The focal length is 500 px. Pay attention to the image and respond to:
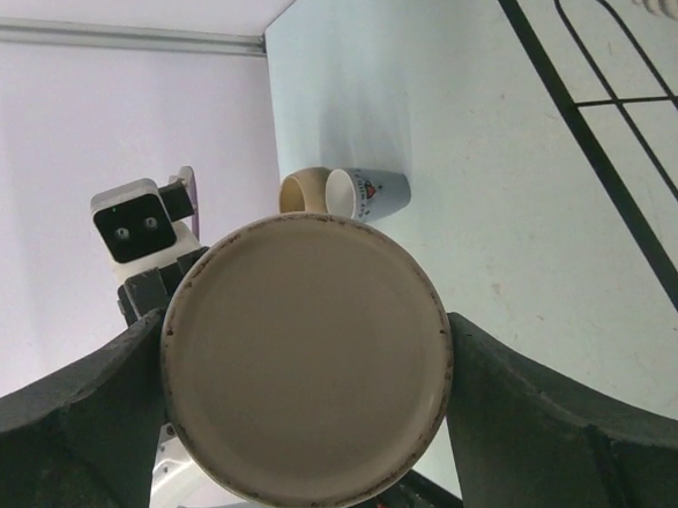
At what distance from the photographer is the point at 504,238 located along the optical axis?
502 mm

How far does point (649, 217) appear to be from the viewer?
383 millimetres

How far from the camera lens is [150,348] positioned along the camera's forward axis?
11.4cm

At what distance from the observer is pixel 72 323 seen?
820mm

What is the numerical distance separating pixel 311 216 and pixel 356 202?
0.446 m

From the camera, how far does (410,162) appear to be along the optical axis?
60.8 cm

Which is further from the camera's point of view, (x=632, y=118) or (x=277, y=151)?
(x=277, y=151)

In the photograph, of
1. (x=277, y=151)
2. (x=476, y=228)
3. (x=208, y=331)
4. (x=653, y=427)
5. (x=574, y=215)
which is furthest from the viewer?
(x=277, y=151)

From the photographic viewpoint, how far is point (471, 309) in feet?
1.808

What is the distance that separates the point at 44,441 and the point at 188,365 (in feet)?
0.169

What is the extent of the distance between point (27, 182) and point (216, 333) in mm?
825

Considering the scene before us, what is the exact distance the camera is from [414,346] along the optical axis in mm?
123

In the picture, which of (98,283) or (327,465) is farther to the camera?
(98,283)

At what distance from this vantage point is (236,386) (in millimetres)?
121

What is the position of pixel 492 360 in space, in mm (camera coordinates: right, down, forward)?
(32, 22, 104)

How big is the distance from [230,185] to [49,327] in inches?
15.98

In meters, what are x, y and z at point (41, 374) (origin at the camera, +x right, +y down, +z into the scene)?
(-0.496, 0.201, 0.797)

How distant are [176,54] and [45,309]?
50.5 cm

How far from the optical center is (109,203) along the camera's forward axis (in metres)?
0.289

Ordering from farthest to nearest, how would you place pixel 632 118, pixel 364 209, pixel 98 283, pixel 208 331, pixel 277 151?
1. pixel 277 151
2. pixel 98 283
3. pixel 364 209
4. pixel 632 118
5. pixel 208 331

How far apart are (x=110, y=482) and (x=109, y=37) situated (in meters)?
0.904

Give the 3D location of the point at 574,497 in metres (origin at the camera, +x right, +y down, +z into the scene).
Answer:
(0.033, 0.035, 0.071)

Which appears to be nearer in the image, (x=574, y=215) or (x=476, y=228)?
(x=574, y=215)
